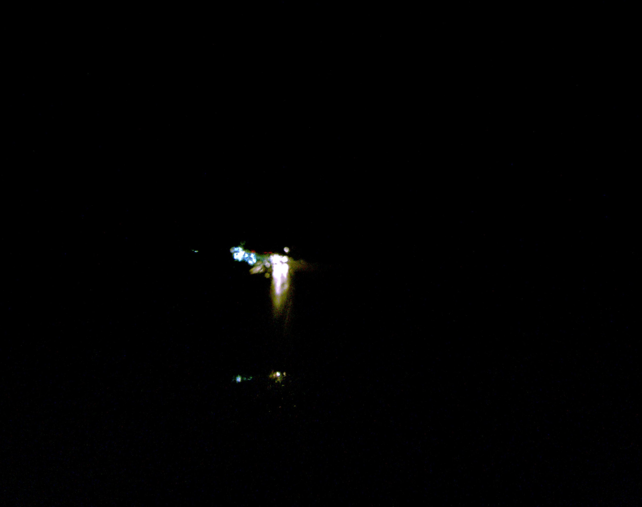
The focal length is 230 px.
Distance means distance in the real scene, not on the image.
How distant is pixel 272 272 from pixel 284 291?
1184cm

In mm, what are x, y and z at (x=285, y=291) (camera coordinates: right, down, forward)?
(-1674, 1652, 10361)

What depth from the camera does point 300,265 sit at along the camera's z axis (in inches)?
1193

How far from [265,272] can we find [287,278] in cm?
601

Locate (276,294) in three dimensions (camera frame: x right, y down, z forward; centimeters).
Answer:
(-198, 168, 974)

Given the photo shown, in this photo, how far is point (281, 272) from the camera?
2096cm

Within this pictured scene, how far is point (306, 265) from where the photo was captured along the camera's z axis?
30.1 m

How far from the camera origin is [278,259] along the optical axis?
33396 millimetres

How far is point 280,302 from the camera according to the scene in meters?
8.06

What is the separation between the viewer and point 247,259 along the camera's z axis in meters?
47.0

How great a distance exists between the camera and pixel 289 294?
9637mm

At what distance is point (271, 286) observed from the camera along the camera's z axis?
41.5 feet

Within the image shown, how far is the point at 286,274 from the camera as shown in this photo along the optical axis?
61.3 feet

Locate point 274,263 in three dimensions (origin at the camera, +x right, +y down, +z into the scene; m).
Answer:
(-7.27, 1.16, 34.60)
